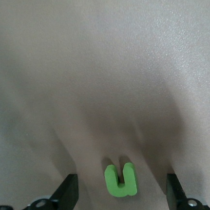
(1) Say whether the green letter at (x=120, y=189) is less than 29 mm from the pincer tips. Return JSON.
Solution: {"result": true}
